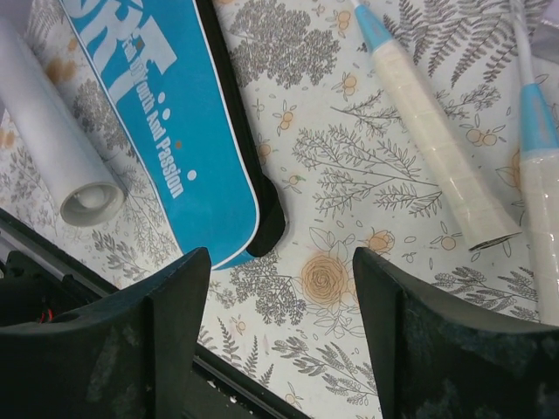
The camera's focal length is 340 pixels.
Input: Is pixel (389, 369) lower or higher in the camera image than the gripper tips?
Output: Lower
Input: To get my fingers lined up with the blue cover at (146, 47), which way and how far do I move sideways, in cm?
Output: Left by 15.2 cm
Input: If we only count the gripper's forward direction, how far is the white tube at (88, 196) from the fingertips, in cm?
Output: 17.5 cm
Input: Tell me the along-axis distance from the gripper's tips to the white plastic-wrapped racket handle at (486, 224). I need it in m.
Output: 0.043 m
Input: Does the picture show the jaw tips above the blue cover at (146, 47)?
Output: No
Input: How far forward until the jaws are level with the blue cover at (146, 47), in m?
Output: 0.311 m
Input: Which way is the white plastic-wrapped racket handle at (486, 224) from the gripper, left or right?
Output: Right
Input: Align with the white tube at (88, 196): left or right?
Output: Left
